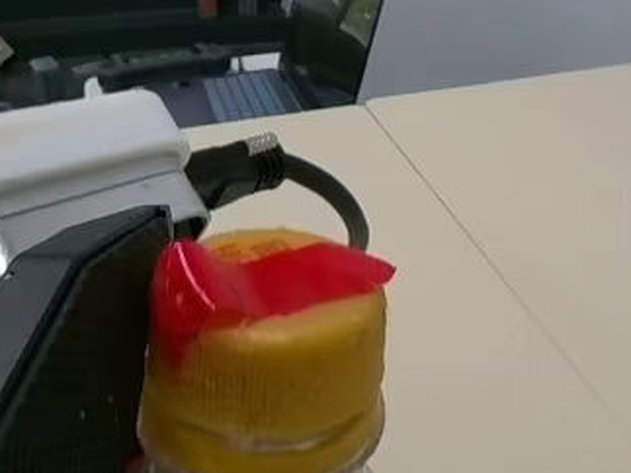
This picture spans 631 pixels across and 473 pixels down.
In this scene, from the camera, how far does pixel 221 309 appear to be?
87 millimetres

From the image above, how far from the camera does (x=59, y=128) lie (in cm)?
13.2

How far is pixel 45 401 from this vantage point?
6.6 cm

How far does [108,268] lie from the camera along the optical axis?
79 millimetres

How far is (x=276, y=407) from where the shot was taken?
89mm

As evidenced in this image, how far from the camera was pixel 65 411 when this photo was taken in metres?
0.070

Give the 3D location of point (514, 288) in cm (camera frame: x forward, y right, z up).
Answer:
(46.4, 12.0, -3.1)

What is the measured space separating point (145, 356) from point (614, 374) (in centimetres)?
36.3

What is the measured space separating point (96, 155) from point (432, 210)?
1.404 ft

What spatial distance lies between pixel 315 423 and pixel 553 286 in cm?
40.0

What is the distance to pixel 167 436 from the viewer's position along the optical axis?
3.65 inches

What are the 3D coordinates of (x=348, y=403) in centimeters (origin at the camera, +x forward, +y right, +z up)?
(9.2, 0.4, -1.9)

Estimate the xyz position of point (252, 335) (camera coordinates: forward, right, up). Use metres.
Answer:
(0.087, -0.007, -0.011)

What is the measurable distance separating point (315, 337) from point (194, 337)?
0.044 ft

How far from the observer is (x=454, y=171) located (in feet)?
1.920

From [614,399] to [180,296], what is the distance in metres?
0.352

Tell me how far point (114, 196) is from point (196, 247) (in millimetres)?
43

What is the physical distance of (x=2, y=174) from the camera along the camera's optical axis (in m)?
0.123
